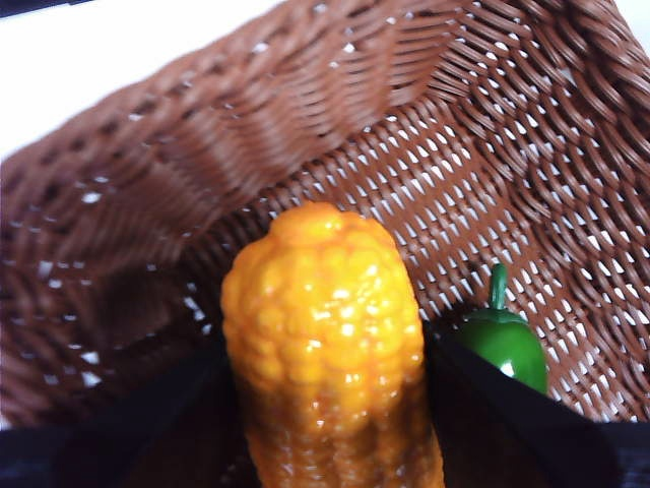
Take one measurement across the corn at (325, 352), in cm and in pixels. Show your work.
Real size ≈ 4.7 cm
Opposite edges: (232, 367), (423, 337)
Size in the image = √((423 - 232)² + (367 - 337)²) = 193 px
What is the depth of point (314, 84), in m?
0.171
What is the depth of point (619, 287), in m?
0.195
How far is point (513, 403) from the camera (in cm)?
8.6
